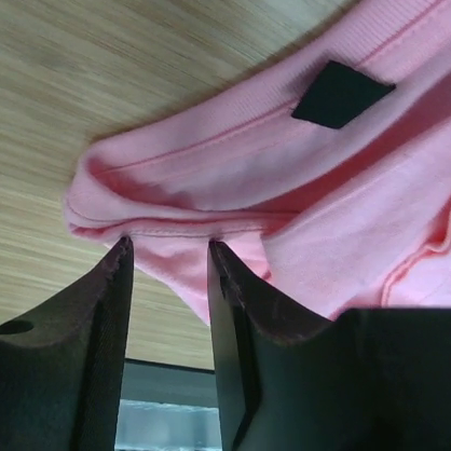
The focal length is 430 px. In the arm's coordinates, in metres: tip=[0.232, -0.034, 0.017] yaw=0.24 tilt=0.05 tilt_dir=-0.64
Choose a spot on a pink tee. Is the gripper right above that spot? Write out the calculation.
Pink tee: at (391, 208)
Spot straight below the gripper: (172, 243)
Offset right in the image ~ 0.062 m
Offset up in the image ~ 0.034 m
Image right, in the arm's axes = (cos(yaw), sin(yaw)) = (cos(0.24), sin(0.24)) = (0.971, 0.238)
Image up, in the arm's axes = (-sin(yaw), cos(yaw)) = (-0.238, 0.971)
Move = offset right * image right + offset up * image up = 0.062 * (0.971, 0.238) + 0.034 * (-0.238, 0.971) = (0.052, 0.048) m
New position = tip + move = (0.232, -0.034) + (0.052, 0.048) = (0.284, 0.014) m
Length of the move = sqrt(0.052**2 + 0.048**2) = 0.071 m
Lined up (within 0.02 m)? 0.071 >= 0.02, so no
